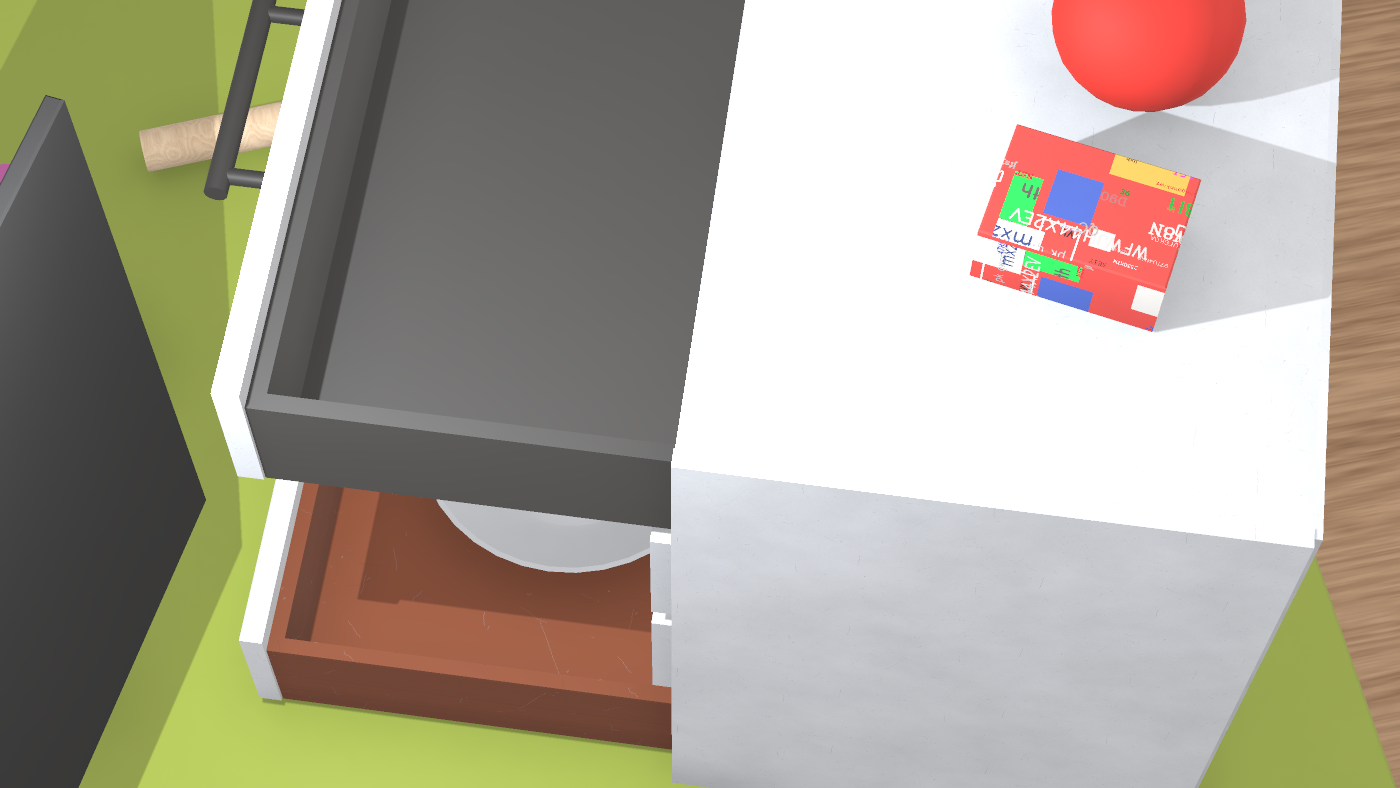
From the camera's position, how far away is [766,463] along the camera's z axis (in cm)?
112.9

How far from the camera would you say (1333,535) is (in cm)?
220.1

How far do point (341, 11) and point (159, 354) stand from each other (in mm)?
386

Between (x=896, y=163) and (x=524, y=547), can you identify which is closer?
(x=896, y=163)

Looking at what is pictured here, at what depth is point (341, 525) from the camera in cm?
152.4

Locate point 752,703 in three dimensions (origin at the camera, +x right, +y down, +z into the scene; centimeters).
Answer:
(2.6, 15.1, 135.1)

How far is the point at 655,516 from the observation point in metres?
1.209

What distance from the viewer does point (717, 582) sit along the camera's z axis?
122.6 centimetres

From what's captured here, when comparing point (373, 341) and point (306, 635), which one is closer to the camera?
point (373, 341)

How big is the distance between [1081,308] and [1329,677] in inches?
16.86

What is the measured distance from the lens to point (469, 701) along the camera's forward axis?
4.743ft

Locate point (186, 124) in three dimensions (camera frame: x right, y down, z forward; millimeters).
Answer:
(-303, -159, 1629)

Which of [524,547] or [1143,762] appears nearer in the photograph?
[1143,762]

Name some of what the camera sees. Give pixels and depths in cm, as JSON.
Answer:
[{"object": "box", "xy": [1084, 227], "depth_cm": 113.9}]

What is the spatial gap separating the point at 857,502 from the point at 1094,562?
0.105 meters

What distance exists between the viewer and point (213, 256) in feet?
5.302

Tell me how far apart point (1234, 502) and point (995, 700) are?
22.1 centimetres

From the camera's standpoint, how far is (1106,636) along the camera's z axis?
122.0cm
